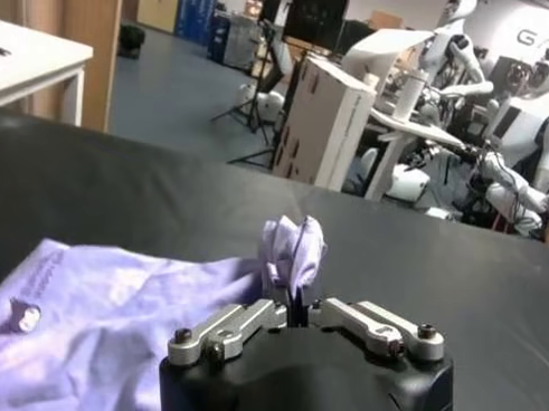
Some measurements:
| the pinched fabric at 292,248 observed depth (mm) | 252 |
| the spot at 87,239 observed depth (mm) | 344 |
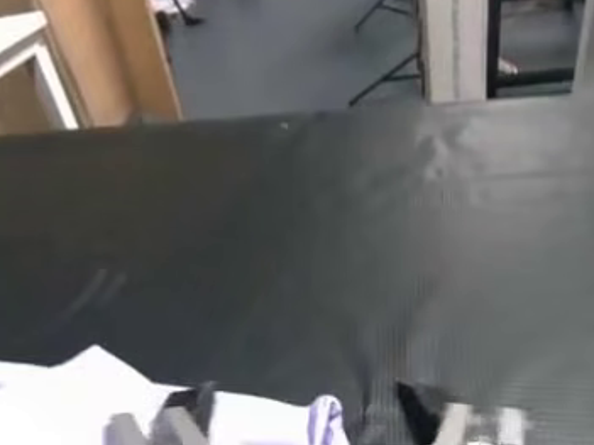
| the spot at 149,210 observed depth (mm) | 437 |
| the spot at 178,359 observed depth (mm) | 304 |
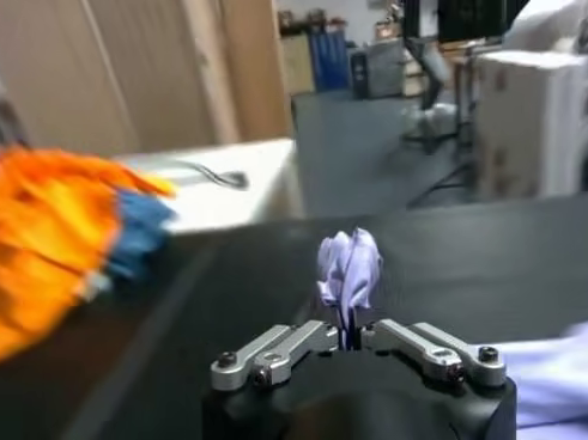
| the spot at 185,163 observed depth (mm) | 1132 |
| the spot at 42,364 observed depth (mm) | 446 |
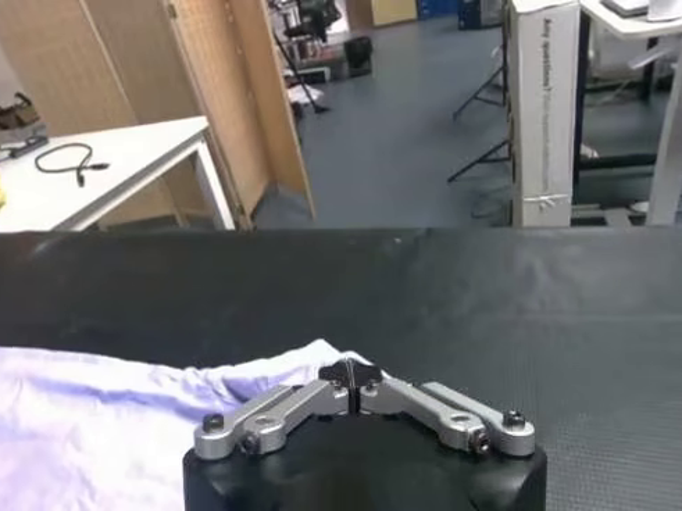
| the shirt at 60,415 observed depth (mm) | 353 |
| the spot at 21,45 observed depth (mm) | 2038 |
